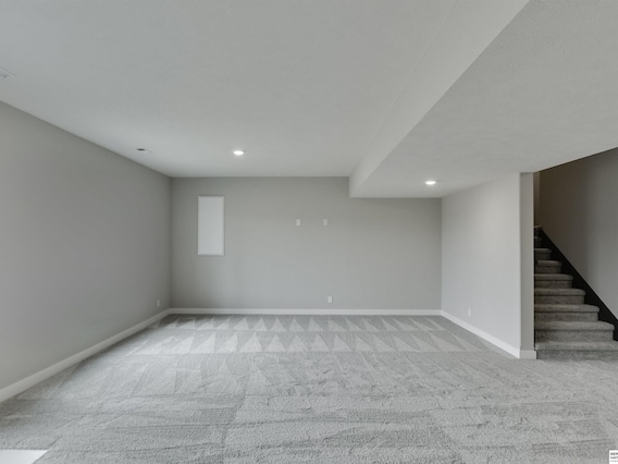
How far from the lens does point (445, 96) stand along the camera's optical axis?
190 centimetres

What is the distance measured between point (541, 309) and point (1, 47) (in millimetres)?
6121

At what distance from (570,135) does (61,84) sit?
4.06 metres

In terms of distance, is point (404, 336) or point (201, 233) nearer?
point (404, 336)

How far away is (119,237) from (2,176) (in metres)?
1.91

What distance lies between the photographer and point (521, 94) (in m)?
1.88

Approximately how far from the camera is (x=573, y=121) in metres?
2.30

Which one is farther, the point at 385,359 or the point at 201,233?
the point at 201,233

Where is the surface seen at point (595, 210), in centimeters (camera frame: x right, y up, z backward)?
(388, 29, -441)

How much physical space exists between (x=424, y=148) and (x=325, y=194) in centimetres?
355

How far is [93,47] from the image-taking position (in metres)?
2.08

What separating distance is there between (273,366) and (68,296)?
97.7 inches

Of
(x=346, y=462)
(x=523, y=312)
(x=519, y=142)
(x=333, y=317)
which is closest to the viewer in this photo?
(x=346, y=462)

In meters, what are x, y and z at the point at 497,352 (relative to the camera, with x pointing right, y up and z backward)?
(2.46, -1.56, -4.25)

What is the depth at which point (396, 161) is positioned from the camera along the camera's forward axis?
350 centimetres

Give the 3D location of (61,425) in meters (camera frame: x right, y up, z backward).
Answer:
(-1.94, -1.51, -2.61)

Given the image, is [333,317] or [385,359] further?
[333,317]

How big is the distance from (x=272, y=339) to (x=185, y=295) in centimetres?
252

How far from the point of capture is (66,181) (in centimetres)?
378

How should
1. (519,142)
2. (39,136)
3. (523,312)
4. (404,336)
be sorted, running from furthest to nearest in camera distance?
(404,336)
(523,312)
(39,136)
(519,142)

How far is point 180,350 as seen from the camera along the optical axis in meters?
4.38

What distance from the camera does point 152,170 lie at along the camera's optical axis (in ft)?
19.1

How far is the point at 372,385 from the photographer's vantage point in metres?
3.29
